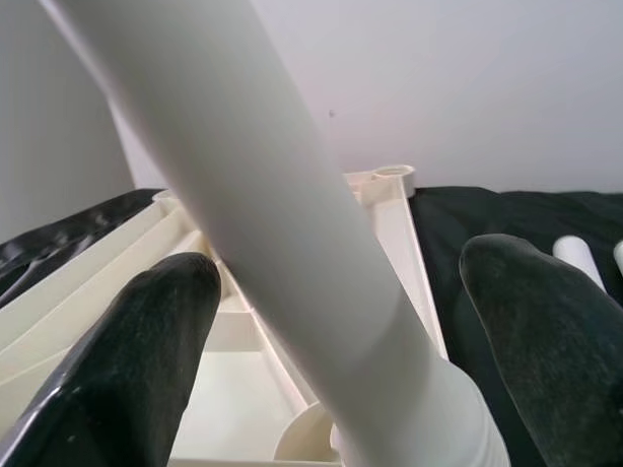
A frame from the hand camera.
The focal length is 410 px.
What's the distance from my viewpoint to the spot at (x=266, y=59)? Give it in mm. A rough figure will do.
Around 73 millimeters.
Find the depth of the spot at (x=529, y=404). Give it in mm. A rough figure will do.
Around 72 millimeters.
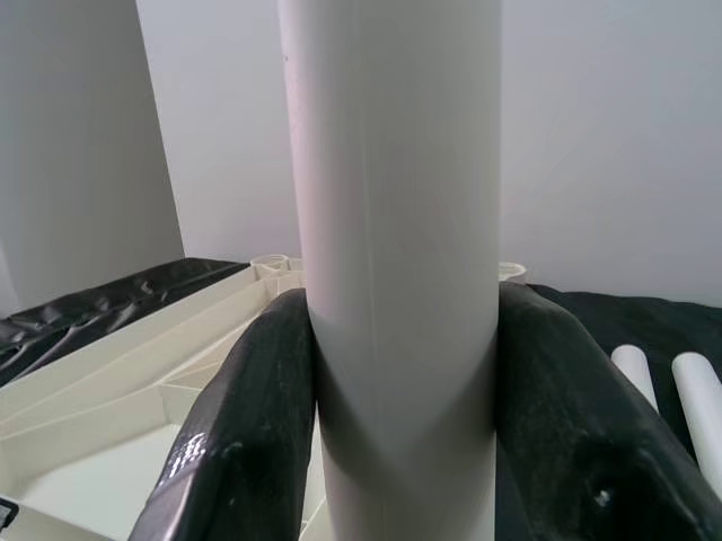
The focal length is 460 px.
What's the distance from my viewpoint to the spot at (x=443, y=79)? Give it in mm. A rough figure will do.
Around 64 millimeters.
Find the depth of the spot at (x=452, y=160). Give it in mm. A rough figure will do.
Around 66 millimeters.
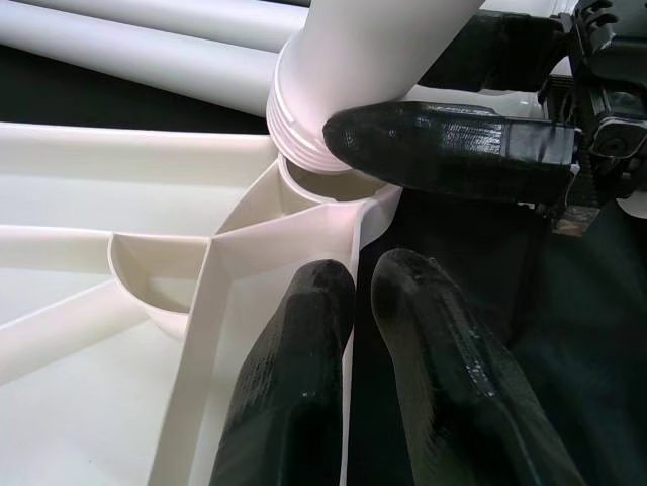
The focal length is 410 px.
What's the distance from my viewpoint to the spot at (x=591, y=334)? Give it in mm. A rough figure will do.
Around 151 millimeters.
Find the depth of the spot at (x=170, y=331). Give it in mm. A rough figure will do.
Around 155 millimeters.
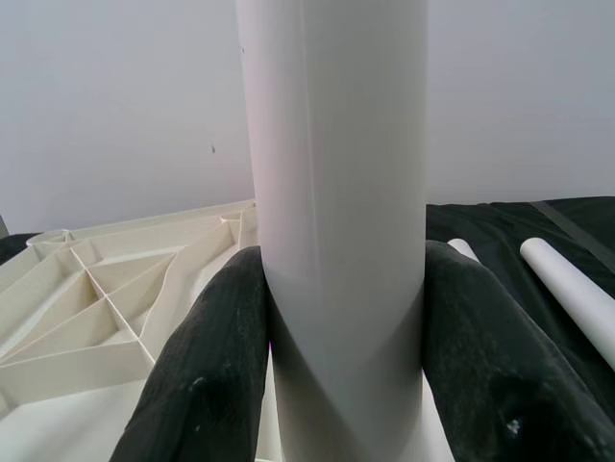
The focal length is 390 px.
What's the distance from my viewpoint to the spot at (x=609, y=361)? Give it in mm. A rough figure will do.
Around 240 millimeters.
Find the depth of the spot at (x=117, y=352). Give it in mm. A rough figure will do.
Around 292 millimeters.
